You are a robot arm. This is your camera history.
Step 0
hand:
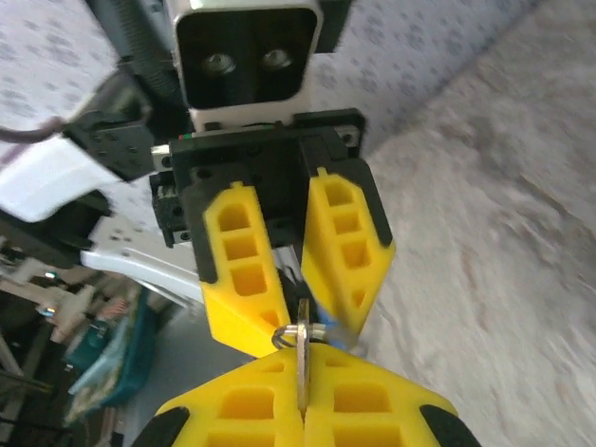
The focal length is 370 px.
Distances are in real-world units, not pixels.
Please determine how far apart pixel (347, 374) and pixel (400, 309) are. ~44.9 cm
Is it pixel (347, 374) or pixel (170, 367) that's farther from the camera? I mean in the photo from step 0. Pixel (170, 367)
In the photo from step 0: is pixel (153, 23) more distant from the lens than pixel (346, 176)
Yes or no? Yes
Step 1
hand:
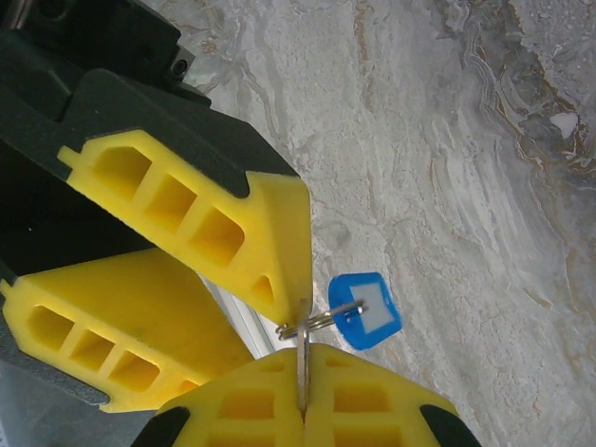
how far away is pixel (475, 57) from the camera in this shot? ~33.4 cm
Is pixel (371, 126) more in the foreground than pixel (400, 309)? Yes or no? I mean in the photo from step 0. No
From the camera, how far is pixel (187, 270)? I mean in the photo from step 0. ~46.1 cm
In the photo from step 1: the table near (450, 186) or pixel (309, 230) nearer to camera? Pixel (309, 230)
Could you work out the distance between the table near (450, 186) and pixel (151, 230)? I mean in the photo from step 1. ~30.9 cm
